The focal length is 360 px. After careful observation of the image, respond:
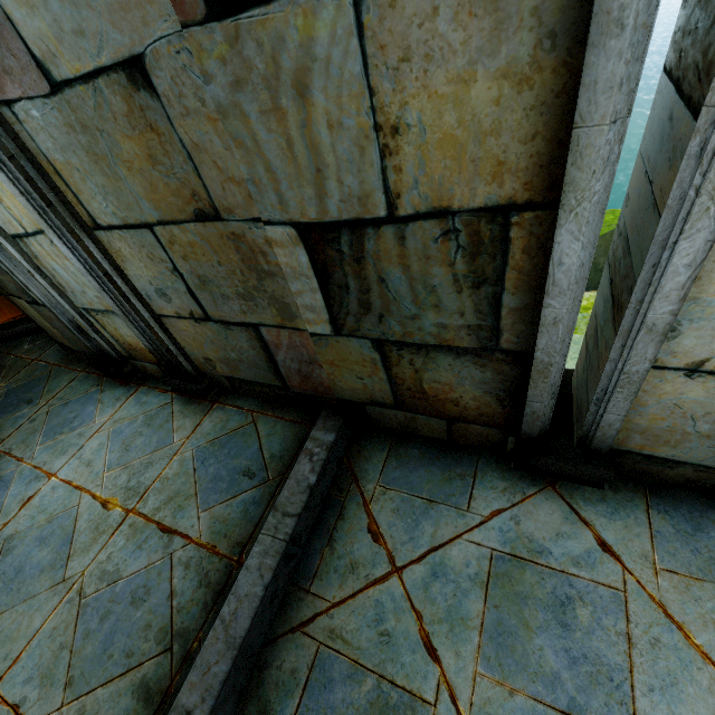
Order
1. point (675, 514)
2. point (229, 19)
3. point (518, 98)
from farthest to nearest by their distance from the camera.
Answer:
point (675, 514) > point (229, 19) > point (518, 98)

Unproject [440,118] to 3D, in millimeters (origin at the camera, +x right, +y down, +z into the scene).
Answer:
(242, -693, 1039)

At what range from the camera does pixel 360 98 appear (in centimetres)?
108

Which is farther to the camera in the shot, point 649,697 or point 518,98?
point 649,697

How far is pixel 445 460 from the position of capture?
2172 mm

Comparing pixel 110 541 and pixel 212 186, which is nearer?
pixel 212 186

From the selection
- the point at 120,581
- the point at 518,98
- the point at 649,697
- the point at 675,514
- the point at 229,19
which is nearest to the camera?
the point at 518,98

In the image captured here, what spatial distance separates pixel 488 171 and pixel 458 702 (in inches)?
78.2

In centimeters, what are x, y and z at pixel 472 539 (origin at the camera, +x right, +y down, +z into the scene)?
(59, 94, 184)

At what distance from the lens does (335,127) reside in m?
1.17

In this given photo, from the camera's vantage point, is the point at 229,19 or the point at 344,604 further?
the point at 344,604

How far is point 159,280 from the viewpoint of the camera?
2188mm

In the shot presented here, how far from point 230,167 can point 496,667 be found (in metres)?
2.32

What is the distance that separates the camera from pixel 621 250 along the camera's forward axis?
1.42 meters

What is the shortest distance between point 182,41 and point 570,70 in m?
1.16

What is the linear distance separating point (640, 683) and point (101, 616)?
258 centimetres

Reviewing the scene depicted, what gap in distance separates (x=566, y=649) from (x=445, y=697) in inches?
21.2

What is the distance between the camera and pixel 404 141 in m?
1.12

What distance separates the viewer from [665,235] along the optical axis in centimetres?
104

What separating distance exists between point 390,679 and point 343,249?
1.85 m

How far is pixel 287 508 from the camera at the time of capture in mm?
2008

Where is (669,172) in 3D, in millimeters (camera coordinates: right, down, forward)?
(868, -514, 994)

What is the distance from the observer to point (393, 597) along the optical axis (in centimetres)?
174
